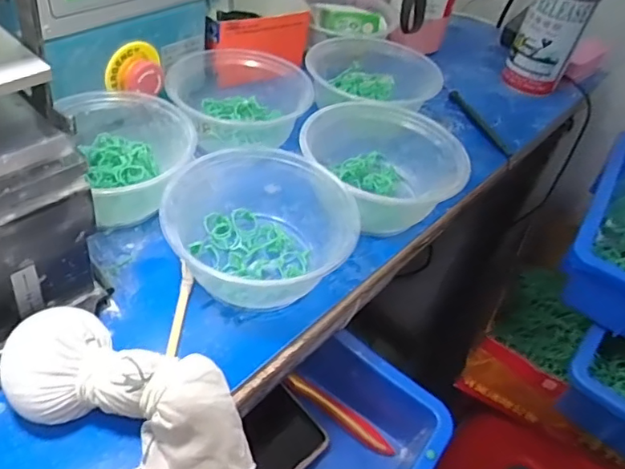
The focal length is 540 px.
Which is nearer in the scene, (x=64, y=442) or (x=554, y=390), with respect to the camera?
(x=64, y=442)

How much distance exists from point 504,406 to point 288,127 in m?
0.426

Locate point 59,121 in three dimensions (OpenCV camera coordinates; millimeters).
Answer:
(-129, -58, 263)

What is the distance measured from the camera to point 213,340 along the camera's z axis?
369 mm

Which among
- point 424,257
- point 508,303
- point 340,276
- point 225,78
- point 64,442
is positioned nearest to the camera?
point 64,442

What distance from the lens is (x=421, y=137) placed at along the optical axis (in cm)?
48.9

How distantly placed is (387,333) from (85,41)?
109.3cm

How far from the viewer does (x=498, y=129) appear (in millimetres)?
626

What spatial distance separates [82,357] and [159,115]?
237mm

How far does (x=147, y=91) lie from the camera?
0.472 metres

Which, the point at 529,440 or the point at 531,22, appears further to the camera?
the point at 529,440

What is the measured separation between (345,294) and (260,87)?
0.834ft

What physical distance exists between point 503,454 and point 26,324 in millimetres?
647

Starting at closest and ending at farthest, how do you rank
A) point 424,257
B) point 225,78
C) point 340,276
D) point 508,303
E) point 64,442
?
1. point 64,442
2. point 340,276
3. point 225,78
4. point 508,303
5. point 424,257

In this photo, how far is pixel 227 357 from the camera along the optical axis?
36.1 cm

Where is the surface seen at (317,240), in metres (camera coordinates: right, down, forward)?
(0.002, 0.005, 0.424)

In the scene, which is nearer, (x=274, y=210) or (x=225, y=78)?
(x=274, y=210)

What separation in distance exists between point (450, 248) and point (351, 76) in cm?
56.3

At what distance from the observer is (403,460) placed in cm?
47.7

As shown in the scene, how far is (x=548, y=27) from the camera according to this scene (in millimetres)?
624

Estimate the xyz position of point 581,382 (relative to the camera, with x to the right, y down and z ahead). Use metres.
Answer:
(0.243, 0.134, 0.538)

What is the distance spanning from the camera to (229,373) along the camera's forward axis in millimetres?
353

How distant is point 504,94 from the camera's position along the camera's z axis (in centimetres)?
66.6
